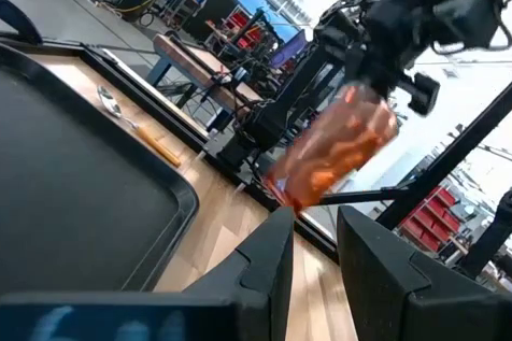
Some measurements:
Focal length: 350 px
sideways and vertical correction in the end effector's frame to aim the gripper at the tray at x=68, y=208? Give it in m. Left by 0.233 m; down by 0.108 m
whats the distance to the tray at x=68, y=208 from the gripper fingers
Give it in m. Roughly 0.337 m
